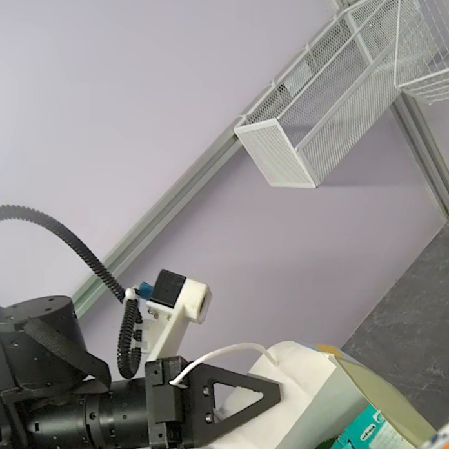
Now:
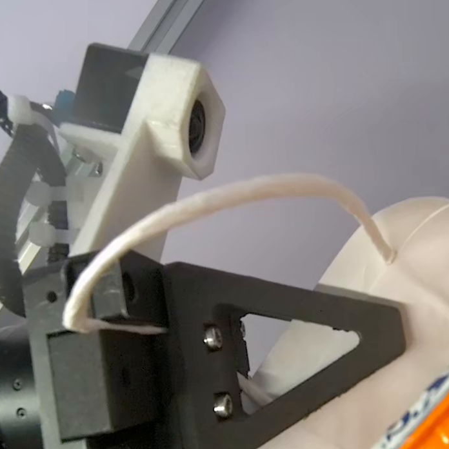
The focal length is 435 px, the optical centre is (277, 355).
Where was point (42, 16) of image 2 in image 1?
[85, 205]
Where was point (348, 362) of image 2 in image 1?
[257, 404]
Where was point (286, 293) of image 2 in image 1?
[236, 375]
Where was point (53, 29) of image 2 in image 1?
[91, 212]
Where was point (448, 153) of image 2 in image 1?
[336, 298]
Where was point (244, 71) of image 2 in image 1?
[207, 242]
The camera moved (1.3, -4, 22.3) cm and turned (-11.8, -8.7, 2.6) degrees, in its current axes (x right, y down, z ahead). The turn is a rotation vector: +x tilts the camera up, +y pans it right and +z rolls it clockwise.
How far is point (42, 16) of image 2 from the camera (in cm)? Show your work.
Match in image 1: (85, 205)
Lens distortion: small, but non-square pixels can throw off triangulation
Depth ≈ 37.8 cm
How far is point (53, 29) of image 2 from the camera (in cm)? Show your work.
Match in image 1: (91, 212)
Lens distortion: small, but non-square pixels can throw off triangulation
Depth ≈ 38.3 cm
